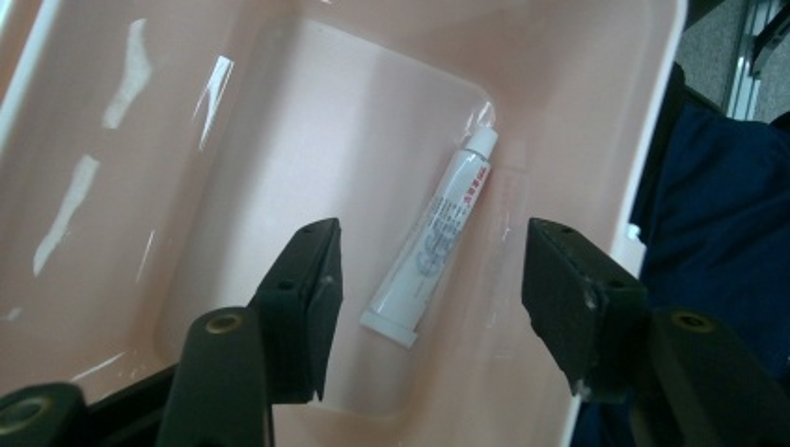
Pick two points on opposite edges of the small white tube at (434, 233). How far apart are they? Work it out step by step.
Physical span: about 13.2 cm
Edges: (384, 335), (488, 127)
Apparent span = sqrt((488 - 384)^2 + (335 - 127)^2) = 233 px
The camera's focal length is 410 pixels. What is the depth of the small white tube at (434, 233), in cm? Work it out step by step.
Depth = focal length * physical span / apparent span = 410 * 13.2 / 233 = 23.2 cm
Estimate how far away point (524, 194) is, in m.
0.19
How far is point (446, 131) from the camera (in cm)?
24.2
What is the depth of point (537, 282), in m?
0.09
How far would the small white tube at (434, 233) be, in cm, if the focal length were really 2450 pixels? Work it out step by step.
Depth = focal length * physical span / apparent span = 2450 * 13.2 / 233 = 138.8 cm
